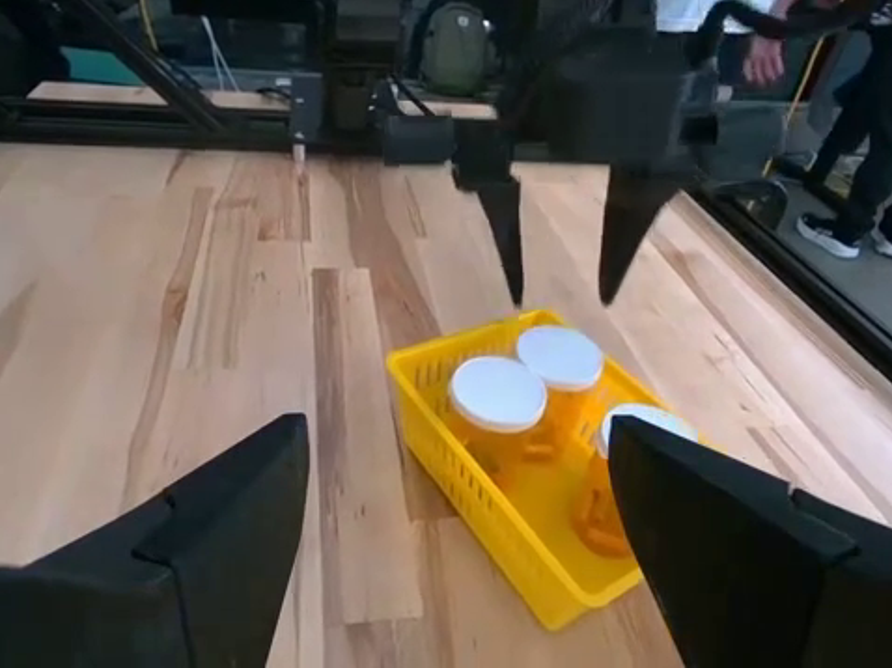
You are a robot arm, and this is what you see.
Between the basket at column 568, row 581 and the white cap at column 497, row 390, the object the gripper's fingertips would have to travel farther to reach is the white cap.
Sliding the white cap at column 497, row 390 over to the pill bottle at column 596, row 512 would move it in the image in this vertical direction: down.
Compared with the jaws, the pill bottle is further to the right in the image.
